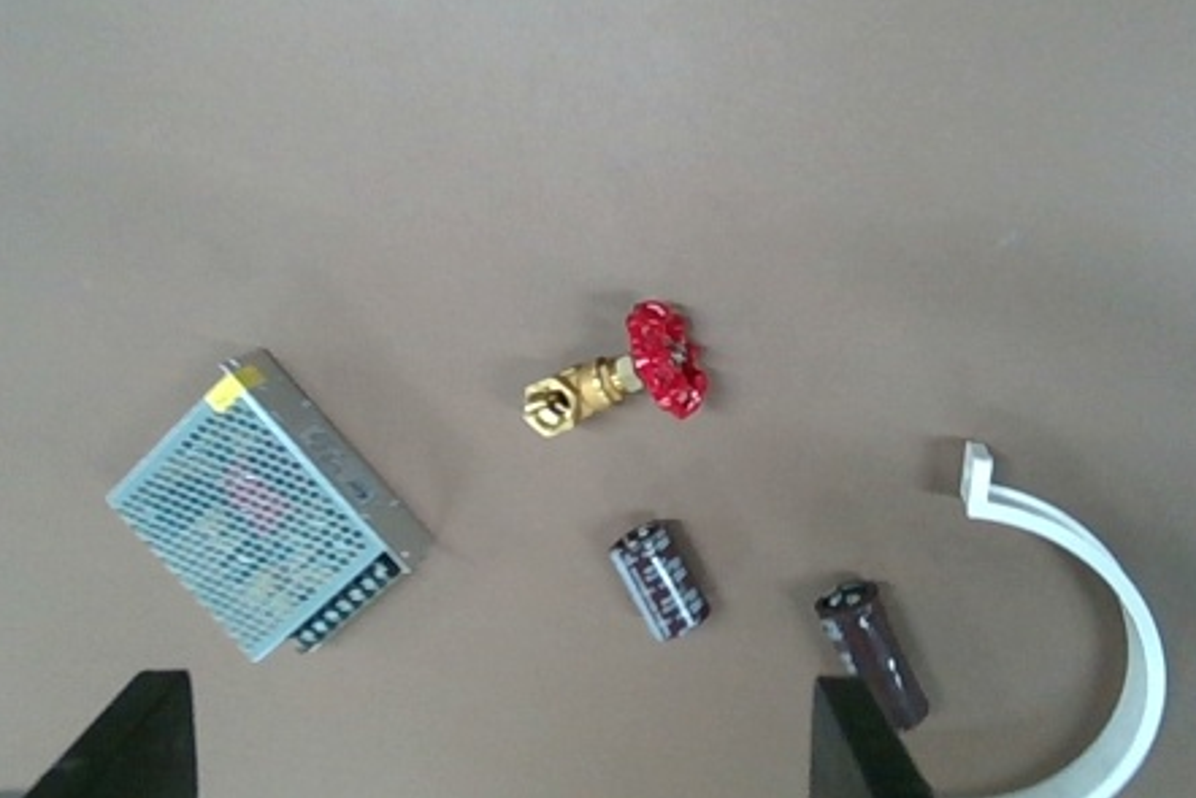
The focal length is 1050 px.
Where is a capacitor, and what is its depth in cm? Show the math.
Position in the image: (851, 615)
Edge pixels: (840, 585), (910, 725)
Apparent span = sqrt((910 - 840)**2 + (725 - 585)**2) = 157 px
Real span ~ 6.7 cm
Depth = focal length * real span / apparent span = 1050 * 6.7 / 157 = 44.8 cm
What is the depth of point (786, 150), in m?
0.44
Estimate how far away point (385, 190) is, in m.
0.48
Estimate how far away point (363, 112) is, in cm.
48.0
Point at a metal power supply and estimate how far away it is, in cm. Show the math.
Position in the image: (255, 501)
Edge pixels: (182, 421), (359, 615)
Apparent span = sqrt((359 - 182)**2 + (615 - 421)**2) = 263 px
Real span ~ 12.7 cm
Depth = focal length * real span / apparent span = 1050 * 12.7 / 263 = 50.7 cm
